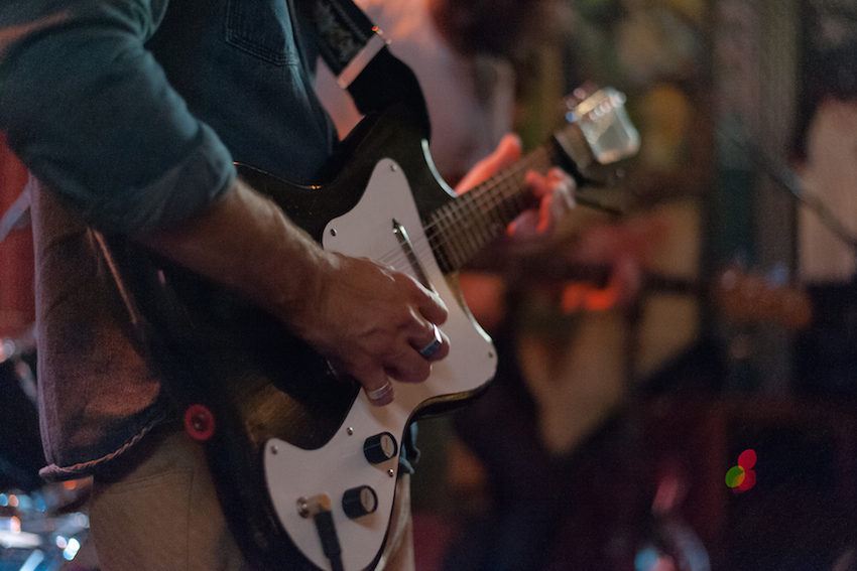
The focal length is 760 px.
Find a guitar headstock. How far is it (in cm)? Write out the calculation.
Location: (597, 135)
Edges: (595, 89), (599, 184)
Span in the image = √((599 − 595)² + (184 − 89)²) = 95 px
Physical span ≈ 15.0 cm
Distance = focal length × physical span / span in the image = 760 × 15.0 / 95 = 120.0 cm
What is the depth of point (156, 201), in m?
0.609
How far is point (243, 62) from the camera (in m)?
0.731
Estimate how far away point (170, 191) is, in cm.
61.1
